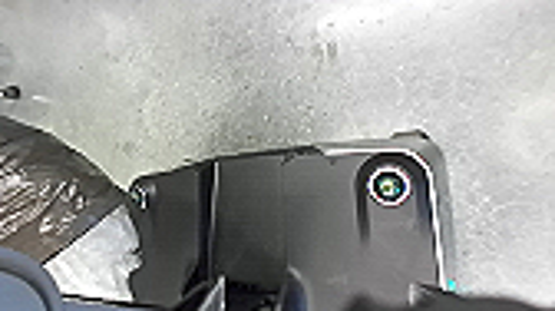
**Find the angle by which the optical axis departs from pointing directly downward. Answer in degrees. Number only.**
27

